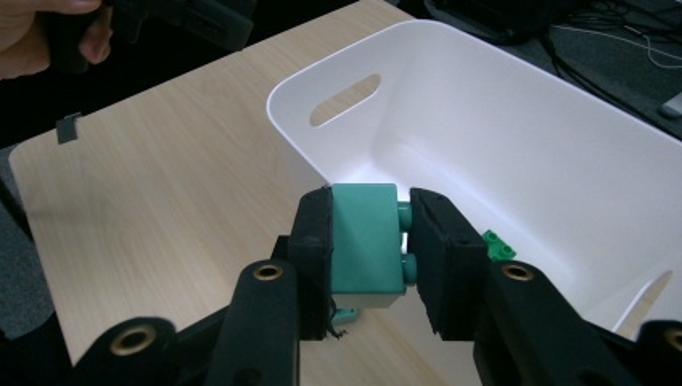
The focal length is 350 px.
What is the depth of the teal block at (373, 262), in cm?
10.0
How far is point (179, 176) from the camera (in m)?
0.394
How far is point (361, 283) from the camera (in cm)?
9.0
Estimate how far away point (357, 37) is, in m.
0.549
